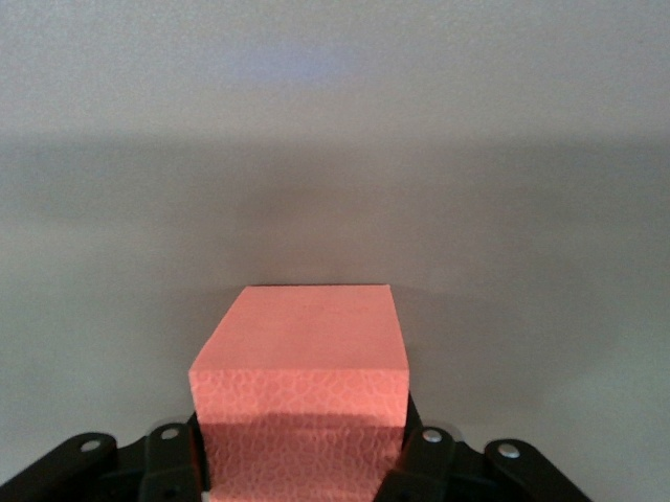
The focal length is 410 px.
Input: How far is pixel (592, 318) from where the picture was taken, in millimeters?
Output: 169
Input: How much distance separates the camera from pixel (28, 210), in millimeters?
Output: 153
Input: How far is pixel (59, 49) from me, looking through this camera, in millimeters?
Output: 130
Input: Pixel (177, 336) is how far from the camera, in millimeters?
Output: 177
